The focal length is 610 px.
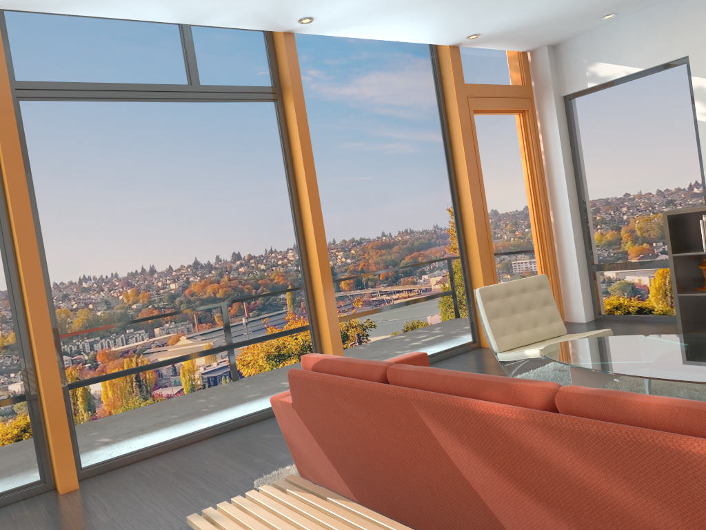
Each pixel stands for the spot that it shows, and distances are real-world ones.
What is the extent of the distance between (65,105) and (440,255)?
145 inches

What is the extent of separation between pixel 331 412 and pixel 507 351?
2.32 m

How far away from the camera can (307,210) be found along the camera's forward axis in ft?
17.1

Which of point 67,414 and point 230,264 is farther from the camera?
point 230,264

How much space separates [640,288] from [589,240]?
30.6 inches

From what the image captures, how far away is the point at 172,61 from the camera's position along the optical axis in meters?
4.76

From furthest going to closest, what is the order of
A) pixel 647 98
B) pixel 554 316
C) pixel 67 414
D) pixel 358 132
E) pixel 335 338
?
pixel 647 98
pixel 358 132
pixel 335 338
pixel 554 316
pixel 67 414

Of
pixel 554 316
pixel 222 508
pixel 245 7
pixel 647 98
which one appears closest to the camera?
pixel 222 508

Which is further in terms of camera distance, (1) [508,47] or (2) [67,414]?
(1) [508,47]

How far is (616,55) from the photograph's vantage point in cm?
634

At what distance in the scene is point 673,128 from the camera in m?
6.05

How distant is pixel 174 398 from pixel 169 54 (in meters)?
2.64

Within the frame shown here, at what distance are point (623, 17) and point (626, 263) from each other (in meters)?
2.55

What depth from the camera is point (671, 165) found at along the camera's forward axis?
6.12 metres

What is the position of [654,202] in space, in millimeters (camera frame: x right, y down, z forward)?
(3115, -589, 6315)

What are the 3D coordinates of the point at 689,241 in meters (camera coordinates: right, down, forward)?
(3.12, -0.17, 5.68)

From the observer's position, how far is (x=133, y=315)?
448cm

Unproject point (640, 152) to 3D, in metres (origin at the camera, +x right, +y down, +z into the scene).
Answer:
(2.99, -1.11, 6.36)

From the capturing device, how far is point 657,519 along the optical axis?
1465 millimetres

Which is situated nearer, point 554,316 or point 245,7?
point 245,7

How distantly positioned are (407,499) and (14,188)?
3154mm

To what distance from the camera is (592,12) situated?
590 centimetres

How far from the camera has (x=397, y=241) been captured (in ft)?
19.6
